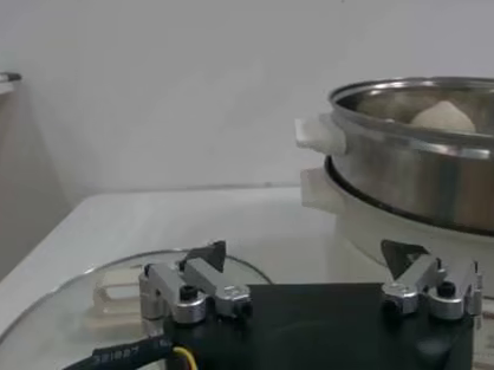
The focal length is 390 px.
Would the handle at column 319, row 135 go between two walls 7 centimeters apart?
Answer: Yes.
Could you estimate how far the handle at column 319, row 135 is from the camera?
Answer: Roughly 35.3 centimeters.
